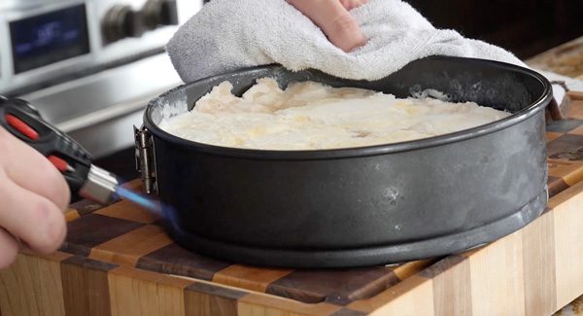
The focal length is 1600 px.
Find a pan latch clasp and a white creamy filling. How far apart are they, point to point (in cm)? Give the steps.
Pan latch clasp: pixel (145, 158), depth ≈ 97.6 cm
White creamy filling: pixel (320, 119), depth ≈ 101.6 cm
Offset across the image ≈ 11.0 cm
Depth offset = 101.6 - 97.6 = 4.0 cm
Distance = √(offset across the image² + depth offset²) = √(11.0² + 4.0²) = 11.7 cm
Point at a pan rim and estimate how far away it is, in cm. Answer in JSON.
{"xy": [360, 150], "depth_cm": 87.3}
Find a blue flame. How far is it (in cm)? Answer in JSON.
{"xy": [141, 200], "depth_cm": 103.4}
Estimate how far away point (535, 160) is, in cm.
94.2
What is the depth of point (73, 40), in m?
1.650
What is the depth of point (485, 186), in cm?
91.1
